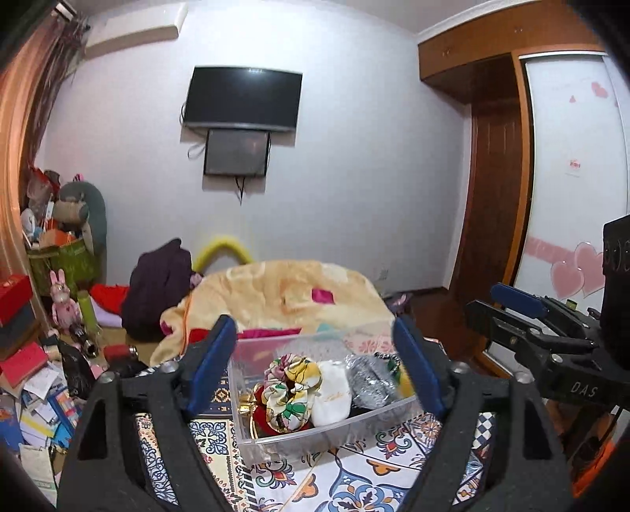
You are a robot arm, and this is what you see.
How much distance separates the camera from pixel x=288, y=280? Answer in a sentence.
Pixel x=288, y=280 appears at a camera distance of 873 mm.

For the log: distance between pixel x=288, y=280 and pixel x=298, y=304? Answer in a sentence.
Measured in 3D, the distance from pixel x=288, y=280 to pixel x=298, y=304 is 122 mm.

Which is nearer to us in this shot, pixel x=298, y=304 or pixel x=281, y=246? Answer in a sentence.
Between pixel x=281, y=246 and pixel x=298, y=304, the nearer to the camera turns out to be pixel x=298, y=304.

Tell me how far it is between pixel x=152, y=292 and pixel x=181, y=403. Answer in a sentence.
As the crow flies, pixel x=152, y=292 to pixel x=181, y=403 is 819 mm.

